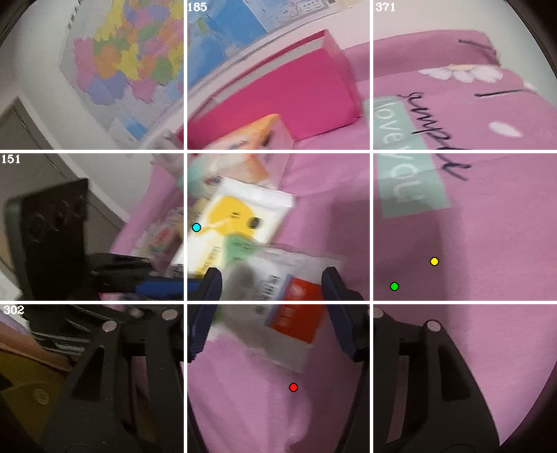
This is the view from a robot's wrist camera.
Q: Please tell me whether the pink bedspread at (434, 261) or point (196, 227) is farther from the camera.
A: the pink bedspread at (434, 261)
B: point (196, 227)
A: B
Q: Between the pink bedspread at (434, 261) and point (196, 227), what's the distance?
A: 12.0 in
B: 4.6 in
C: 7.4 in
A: C
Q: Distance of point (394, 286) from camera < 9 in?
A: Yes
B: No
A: A
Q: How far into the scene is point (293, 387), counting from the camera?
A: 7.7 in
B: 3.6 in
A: B
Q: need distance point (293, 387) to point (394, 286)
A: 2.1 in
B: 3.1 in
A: B
